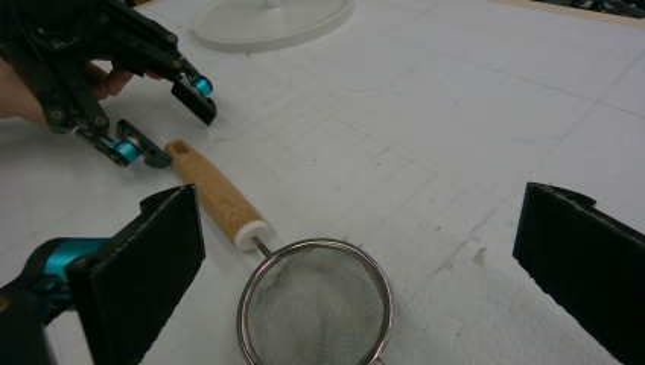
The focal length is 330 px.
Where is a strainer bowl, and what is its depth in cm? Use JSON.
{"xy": [317, 303], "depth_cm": 15.6}
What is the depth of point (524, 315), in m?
0.140
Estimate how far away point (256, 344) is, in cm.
14.7
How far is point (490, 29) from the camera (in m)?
0.321
